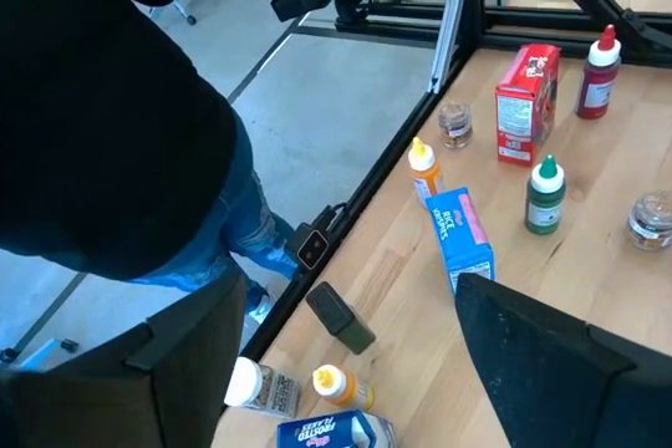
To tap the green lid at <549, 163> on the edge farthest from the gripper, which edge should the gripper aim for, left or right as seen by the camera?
Right
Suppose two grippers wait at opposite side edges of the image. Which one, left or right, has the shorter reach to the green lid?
Right
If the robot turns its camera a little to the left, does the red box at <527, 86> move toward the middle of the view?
No
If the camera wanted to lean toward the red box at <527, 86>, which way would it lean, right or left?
Right
